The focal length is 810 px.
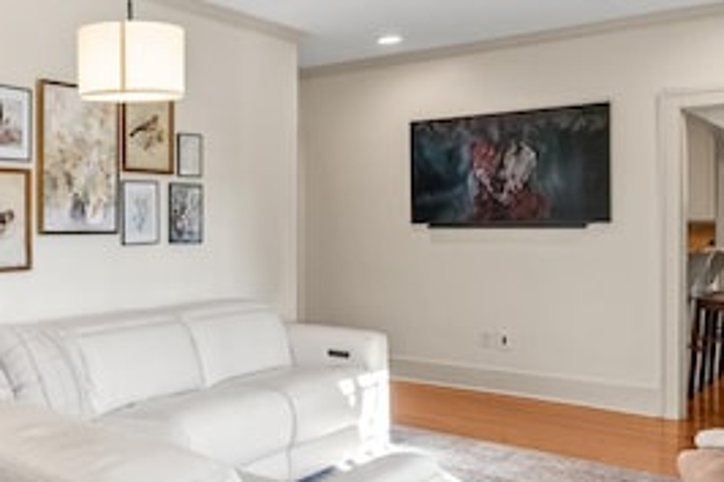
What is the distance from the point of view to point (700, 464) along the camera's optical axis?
3209mm

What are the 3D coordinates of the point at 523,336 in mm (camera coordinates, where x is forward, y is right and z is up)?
(6328, 1096, -690)

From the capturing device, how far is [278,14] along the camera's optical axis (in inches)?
202

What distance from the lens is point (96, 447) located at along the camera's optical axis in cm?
165

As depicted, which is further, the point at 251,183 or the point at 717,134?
the point at 717,134

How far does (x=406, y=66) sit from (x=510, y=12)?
1.35 meters

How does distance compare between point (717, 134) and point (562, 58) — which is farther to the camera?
point (717, 134)

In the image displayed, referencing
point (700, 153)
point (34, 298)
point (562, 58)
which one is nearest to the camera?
point (34, 298)

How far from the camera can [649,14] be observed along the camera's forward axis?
5.79m

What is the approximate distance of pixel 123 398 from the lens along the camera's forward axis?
343 cm

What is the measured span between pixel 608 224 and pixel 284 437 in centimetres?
318

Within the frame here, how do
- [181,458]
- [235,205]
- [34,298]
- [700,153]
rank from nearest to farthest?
[181,458] → [34,298] → [235,205] → [700,153]

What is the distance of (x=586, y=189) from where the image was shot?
6085 mm

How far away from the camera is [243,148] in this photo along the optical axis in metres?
5.17

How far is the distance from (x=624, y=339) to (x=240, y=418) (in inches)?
131

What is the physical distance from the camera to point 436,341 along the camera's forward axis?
21.8 feet

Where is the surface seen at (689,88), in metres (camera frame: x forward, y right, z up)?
(5.78, 1.99, 0.98)

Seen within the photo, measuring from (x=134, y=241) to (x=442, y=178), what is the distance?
9.62ft

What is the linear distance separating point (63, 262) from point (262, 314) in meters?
1.22

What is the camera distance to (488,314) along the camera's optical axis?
645 cm

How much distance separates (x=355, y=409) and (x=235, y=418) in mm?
970

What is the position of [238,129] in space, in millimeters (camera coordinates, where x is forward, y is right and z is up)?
(5120, -812, 716)
